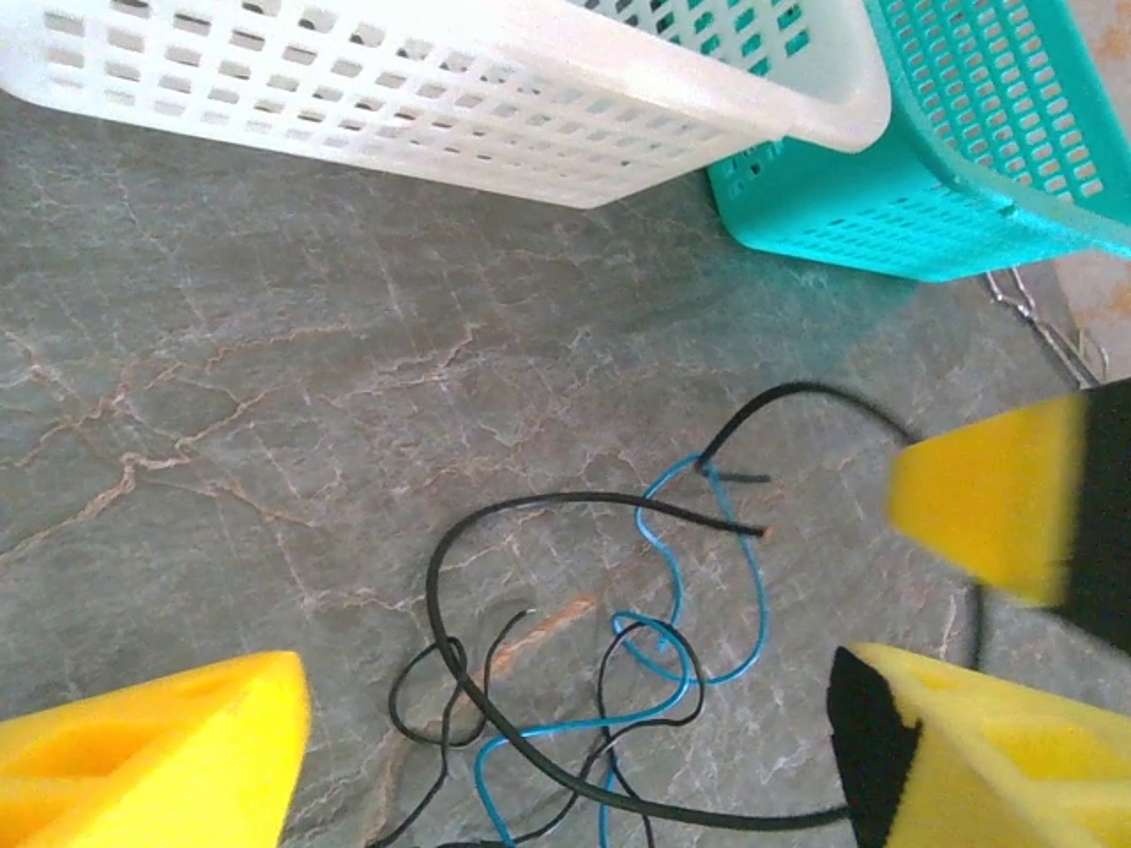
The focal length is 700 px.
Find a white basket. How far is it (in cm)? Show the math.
Position in the image: (552, 101)
Endpoints: (37, 103), (889, 103)
Size in pixels = 889 - 37 = 852 px
Actual size ~ 23.0 cm
Distance from the camera = focal length * actual size / size in pixels = 700 * 23.0 / 852 = 18.9 cm
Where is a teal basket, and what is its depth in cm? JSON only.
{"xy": [995, 207], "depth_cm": 24.6}
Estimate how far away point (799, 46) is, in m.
0.223
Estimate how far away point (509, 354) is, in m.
0.235
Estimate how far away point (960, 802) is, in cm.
6.4
